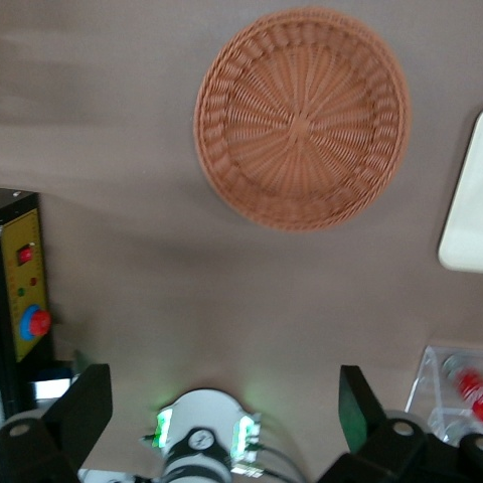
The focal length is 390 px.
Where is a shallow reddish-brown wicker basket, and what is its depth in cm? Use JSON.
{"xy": [302, 116], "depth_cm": 56.5}
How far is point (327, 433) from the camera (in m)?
0.805
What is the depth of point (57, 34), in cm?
54.0
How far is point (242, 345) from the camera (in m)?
0.728
